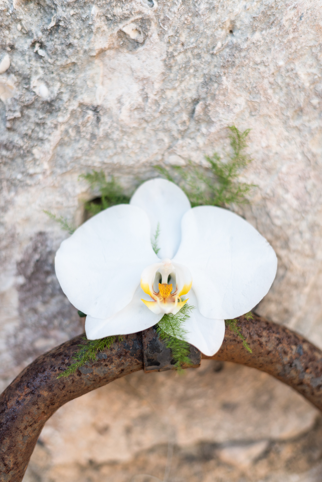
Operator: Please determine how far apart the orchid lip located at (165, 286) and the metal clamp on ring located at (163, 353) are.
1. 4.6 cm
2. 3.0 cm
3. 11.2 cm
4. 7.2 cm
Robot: 2
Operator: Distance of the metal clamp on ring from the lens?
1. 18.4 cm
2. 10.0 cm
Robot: 1
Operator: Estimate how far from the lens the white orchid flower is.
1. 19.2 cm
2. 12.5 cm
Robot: 1
